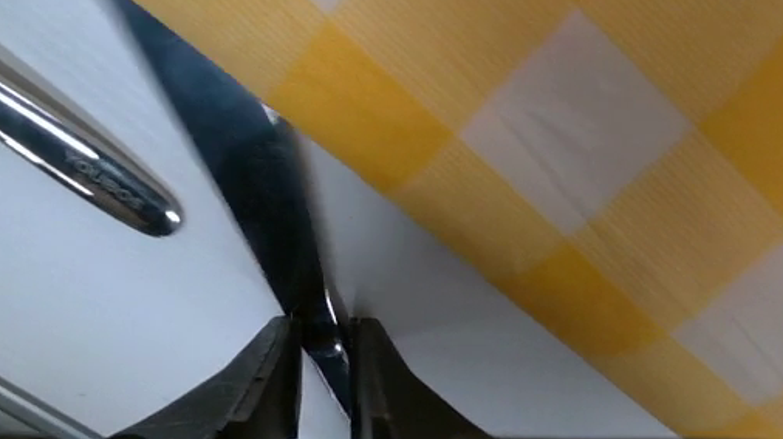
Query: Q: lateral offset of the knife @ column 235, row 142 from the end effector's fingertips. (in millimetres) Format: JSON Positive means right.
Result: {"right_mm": -17}
